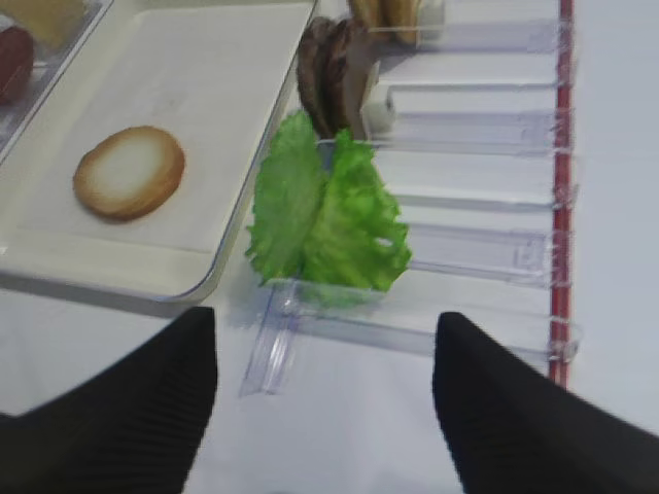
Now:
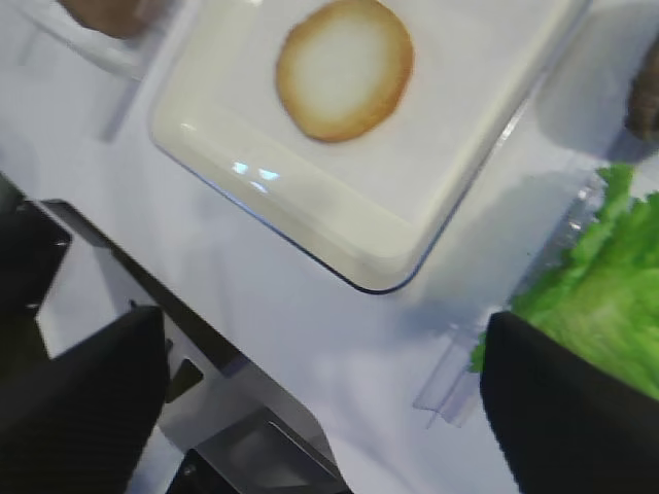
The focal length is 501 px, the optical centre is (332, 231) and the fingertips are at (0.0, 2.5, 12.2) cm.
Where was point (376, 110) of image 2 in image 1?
[161, 182]
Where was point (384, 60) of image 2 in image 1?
[161, 153]
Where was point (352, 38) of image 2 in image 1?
[135, 148]
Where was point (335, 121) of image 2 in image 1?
[129, 198]
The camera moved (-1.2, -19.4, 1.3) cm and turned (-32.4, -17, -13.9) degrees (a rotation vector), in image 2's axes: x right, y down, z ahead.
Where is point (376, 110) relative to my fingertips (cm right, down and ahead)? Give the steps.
Match in image 1: (161, 182)
Lens distortion: small
With the camera's turn undone = (161, 182) rotated by (32.4, 17, 13.9) degrees = (355, -179)
Parallax in y = -179 - 110 = -289 px
Pixels from centre = -179 - 231 = -410 px
Depth = (focal length × move down - pixels from centre × move ahead) / parallax = (501 × (-19.4) - (-410) × 1.3) / (-289) = (-9719.4 - (-533)) / (-289) = -9186.4 / (-289) = 31.8 cm
Right of the camera = (x - centre x) × depth / focal length = (376 - 332) × 31.8 / 501 = 2.8 cm
Down from the camera = (y - centre y) × depth / focal length = (110 - 231) × 31.8 / 501 = -7.7 cm
From the fingertips = (right, down, depth) - fingertips = (2.8, -7.7, 31.8) - (0.0, 2.5, 12.2) = (2.8, -10.2, 19.6) cm
Between the fingers? no
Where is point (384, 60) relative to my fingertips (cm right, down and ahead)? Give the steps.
Match in image 1: (161, 153)
Lens distortion: small
With the camera's turn undone = (161, 153) rotated by (32.4, 17, 13.9) degrees = (361, -226)
Parallax in y = -226 - 60 = -286 px
Pixels from centre = -226 - 231 = -457 px
Depth = (focal length × move down - pixels from centre × move ahead) / parallax = (501 × (-19.4) - (-457) × 1.3) / (-286) = (-9719.4 - (-594.1)) / (-286) = -9125.3 / (-286) = 31.9 cm
Right of the camera = (x - centre x) × depth / focal length = (384 - 332) × 31.9 / 501 = 3.3 cm
Down from the camera = (y - centre y) × depth / focal length = (60 - 231) × 31.9 / 501 = -10.9 cm
From the fingertips = (right, down, depth) - fingertips = (3.3, -10.9, 31.9) - (0.0, 2.5, 12.2) = (3.3, -13.4, 19.7) cm
Between the fingers? no
